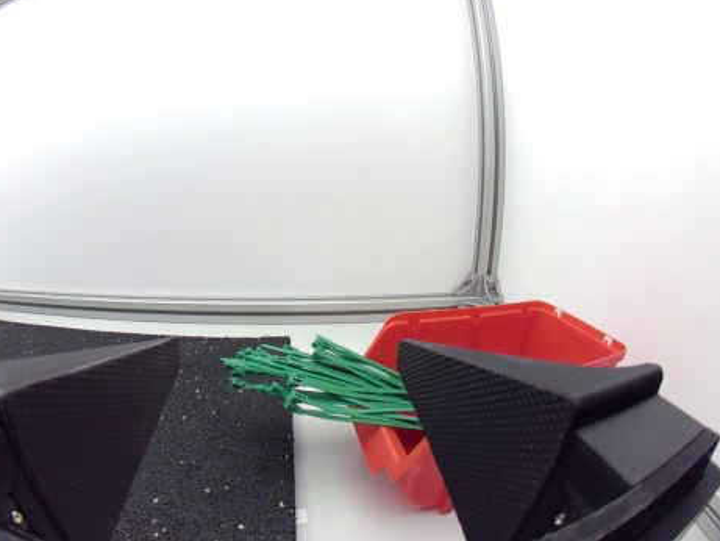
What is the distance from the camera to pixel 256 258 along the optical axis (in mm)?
606

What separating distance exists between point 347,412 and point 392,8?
0.658m

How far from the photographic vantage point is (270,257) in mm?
610

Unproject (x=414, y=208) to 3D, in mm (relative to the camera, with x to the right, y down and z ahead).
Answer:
(102, -111, 638)

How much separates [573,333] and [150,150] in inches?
26.39

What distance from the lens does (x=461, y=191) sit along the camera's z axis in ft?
2.121

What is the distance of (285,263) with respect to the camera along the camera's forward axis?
2.026 ft

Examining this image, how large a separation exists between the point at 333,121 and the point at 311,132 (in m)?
0.043

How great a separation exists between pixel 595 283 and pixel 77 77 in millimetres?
922

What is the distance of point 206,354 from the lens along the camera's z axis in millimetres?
436

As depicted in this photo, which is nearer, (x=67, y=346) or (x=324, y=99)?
(x=67, y=346)

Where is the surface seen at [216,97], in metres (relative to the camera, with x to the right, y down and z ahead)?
(-0.236, -0.297, 0.518)

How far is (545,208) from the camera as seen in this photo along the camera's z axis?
0.495 metres

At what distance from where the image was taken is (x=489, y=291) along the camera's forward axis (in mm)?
637

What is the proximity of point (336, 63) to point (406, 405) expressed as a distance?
21.46 inches

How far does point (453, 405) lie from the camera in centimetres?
8.4

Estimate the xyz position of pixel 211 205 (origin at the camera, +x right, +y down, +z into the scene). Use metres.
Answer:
(-0.253, -0.112, 0.566)

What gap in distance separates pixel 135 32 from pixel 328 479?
0.744 meters

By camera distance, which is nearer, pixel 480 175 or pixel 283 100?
pixel 283 100

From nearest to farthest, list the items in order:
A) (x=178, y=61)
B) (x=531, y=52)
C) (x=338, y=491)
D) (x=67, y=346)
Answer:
1. (x=338, y=491)
2. (x=67, y=346)
3. (x=531, y=52)
4. (x=178, y=61)

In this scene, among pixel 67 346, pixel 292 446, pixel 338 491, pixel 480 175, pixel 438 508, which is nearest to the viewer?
pixel 438 508

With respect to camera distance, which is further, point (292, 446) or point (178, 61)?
point (178, 61)

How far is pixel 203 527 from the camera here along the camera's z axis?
0.610 ft
